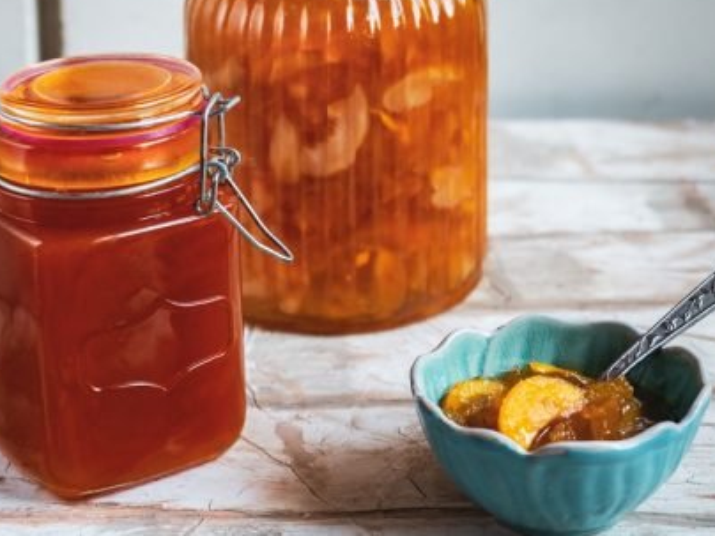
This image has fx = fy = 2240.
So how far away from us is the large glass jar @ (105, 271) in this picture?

Around 74.9 cm.

